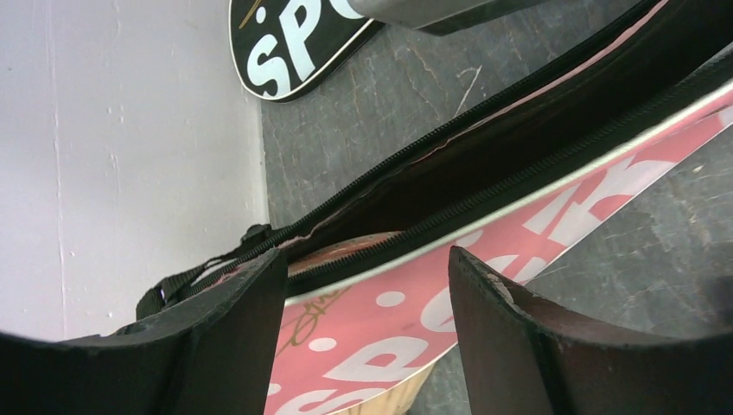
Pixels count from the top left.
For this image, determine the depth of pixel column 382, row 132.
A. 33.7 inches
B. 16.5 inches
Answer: B
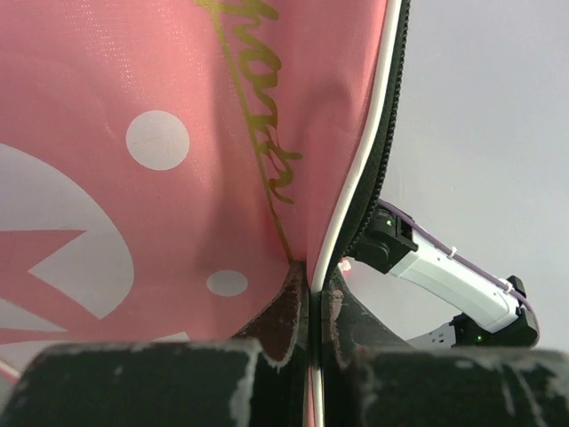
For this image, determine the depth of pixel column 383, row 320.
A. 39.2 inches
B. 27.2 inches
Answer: A
